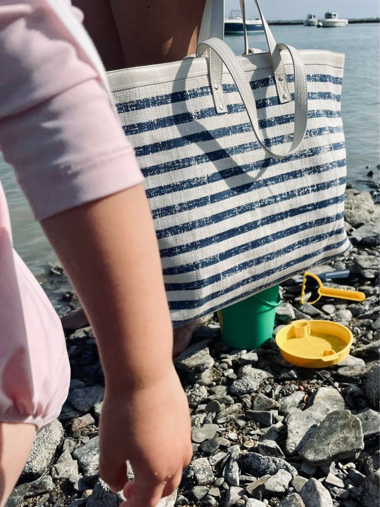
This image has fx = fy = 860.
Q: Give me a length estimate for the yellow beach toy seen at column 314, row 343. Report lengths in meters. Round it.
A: 0.17 m
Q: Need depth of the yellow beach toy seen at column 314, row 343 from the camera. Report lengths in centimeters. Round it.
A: 194 cm
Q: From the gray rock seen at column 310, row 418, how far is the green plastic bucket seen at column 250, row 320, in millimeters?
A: 306 mm
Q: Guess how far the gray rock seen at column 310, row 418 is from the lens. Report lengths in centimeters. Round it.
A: 168 cm
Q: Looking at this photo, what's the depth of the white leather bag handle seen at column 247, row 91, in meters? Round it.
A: 1.57 m
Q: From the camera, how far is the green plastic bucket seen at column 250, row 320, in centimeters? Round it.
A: 191 cm
